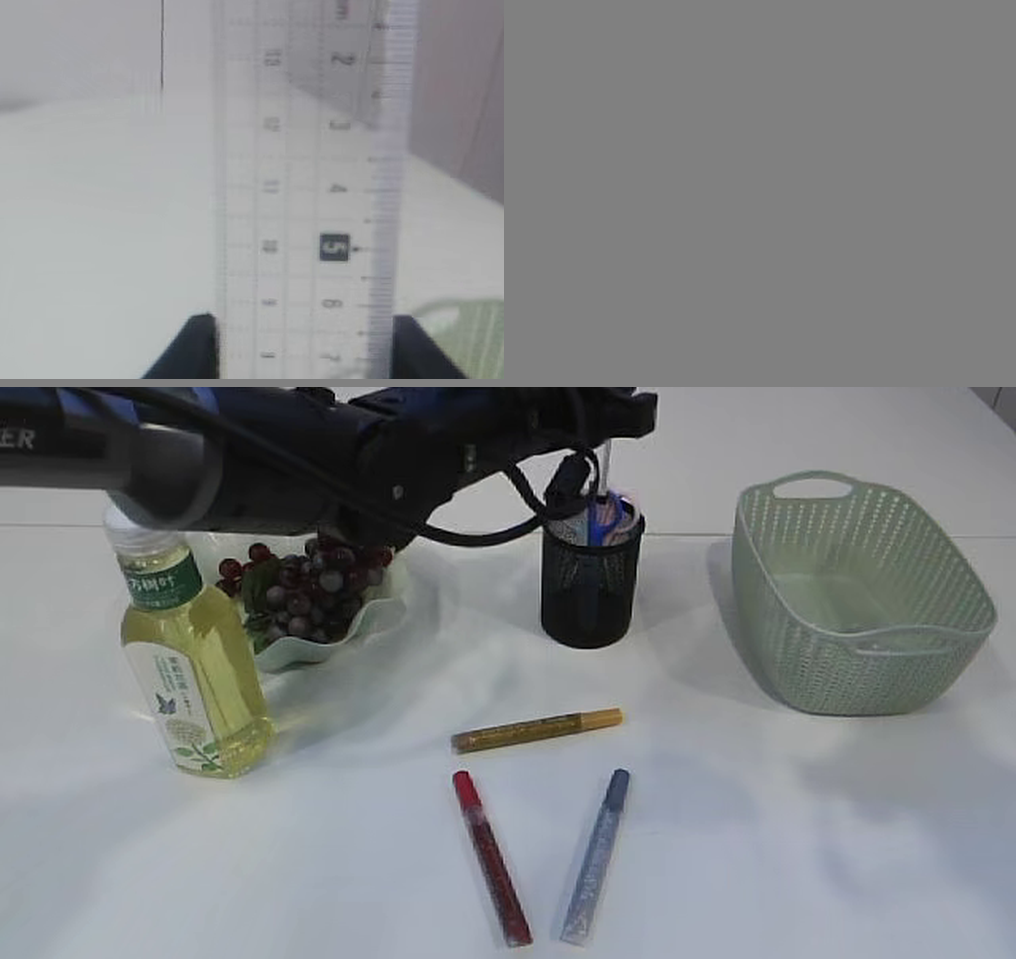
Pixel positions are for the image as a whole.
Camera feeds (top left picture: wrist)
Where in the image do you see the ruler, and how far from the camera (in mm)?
(308,164), 102 mm

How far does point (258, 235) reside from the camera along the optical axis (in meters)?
0.107

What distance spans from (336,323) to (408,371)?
0.017 metres

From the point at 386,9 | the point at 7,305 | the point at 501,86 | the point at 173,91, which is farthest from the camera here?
the point at 501,86

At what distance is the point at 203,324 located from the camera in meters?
0.114

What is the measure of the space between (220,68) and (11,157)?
26.13 inches

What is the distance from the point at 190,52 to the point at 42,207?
0.405 meters

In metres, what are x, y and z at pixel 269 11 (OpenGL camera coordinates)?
(0.003, 0.028, -0.098)

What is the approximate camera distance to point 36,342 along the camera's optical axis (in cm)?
46.2

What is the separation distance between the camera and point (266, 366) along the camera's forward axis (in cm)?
11.4

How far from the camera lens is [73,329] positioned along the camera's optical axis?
0.476 meters

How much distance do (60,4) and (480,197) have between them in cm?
57.7

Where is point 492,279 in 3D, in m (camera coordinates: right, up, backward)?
(0.227, -0.085, -0.581)

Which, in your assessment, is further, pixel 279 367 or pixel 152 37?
pixel 152 37

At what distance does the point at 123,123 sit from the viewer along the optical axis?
32.40 inches

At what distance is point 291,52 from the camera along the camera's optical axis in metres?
0.099

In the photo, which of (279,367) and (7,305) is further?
(7,305)

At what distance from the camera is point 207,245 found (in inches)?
23.22
